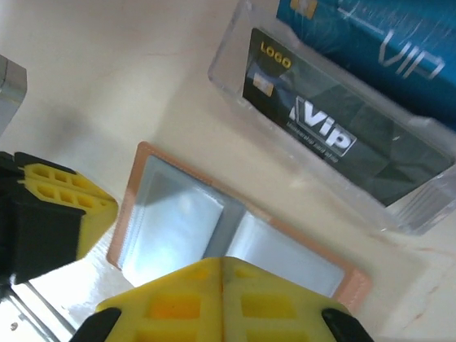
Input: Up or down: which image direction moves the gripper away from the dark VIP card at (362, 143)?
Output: down
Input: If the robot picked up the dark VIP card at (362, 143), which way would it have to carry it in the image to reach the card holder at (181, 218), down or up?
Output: down
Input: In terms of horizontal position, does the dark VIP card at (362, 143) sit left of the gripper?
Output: nope
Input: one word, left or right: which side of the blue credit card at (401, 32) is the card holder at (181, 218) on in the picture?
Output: left
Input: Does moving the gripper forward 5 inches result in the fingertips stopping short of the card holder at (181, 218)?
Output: nope
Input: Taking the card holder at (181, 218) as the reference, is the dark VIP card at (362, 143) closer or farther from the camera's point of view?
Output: closer
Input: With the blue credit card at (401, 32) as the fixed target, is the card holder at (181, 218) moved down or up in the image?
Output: up
